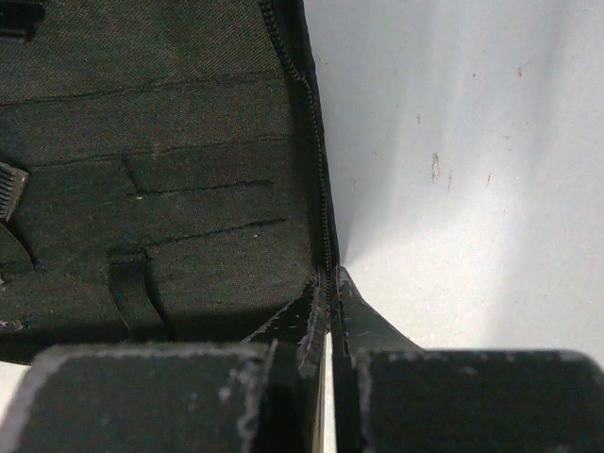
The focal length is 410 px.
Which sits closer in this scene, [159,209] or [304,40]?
[304,40]

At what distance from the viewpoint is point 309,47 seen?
0.129 meters

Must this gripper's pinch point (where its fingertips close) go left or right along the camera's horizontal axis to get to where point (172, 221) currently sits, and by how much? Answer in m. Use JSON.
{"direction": "left", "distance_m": 0.059}

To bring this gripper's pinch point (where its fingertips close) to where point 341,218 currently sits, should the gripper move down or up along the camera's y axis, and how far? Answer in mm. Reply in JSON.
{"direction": "up", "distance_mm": 21}

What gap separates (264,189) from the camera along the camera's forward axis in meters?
0.148

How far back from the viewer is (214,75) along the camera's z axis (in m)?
0.135

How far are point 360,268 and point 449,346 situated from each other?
0.164 feet

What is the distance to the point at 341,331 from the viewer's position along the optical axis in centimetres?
8.4

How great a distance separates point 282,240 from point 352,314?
0.212ft

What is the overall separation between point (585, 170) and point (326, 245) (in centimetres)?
9.2

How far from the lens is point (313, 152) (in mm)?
140

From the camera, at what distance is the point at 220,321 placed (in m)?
0.170

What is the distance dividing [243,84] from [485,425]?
12.7 centimetres

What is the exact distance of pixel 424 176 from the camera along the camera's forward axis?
138mm

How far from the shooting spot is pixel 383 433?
31 millimetres

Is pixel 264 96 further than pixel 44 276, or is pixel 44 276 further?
pixel 44 276

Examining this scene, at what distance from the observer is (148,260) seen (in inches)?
6.46

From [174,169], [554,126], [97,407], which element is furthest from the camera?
[174,169]

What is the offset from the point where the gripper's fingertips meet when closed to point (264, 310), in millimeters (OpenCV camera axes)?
(-25, 16, 18)

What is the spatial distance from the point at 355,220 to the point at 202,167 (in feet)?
0.190

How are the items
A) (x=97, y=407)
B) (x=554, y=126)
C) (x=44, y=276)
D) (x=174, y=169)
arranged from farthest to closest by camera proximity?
(x=44, y=276), (x=174, y=169), (x=554, y=126), (x=97, y=407)

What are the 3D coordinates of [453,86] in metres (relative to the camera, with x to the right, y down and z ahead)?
(0.048, -0.045, 0.126)

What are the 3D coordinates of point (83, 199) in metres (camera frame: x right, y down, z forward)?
(-0.082, -0.010, 0.158)

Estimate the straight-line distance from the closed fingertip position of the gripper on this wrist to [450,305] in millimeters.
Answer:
49

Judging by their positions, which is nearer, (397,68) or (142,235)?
(397,68)

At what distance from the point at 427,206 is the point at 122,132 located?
11.1 cm

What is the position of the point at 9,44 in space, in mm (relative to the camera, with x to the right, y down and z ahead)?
(-96, -60, 140)
